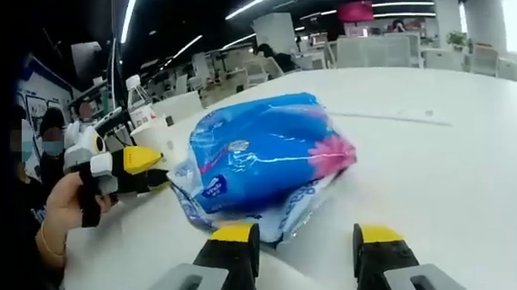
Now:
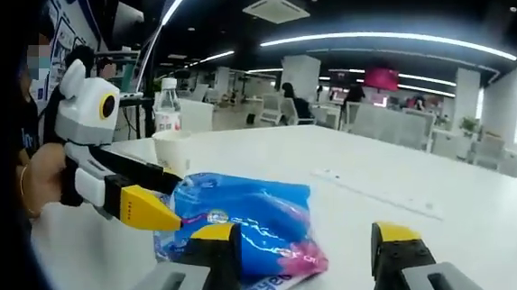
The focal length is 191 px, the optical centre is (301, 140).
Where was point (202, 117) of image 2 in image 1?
[191, 105]
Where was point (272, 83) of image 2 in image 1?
[250, 49]
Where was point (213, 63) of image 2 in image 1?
[186, 54]
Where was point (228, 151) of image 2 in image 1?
hidden
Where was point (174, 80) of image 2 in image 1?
[137, 77]
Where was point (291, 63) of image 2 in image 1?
[262, 24]
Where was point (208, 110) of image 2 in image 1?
[195, 97]
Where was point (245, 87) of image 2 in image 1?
[226, 63]
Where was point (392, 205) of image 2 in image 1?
[389, 120]
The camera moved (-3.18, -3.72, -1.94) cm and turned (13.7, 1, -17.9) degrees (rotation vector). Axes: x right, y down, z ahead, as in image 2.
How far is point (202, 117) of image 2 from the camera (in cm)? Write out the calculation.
Same point in image 1: (191, 105)
Lens distortion: too large to triangulate
Estimated depth ≈ 181.8 cm
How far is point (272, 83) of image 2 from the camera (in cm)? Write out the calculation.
Same point in image 1: (250, 49)
Lens distortion: too large to triangulate
Estimated depth ≈ 457.4 cm
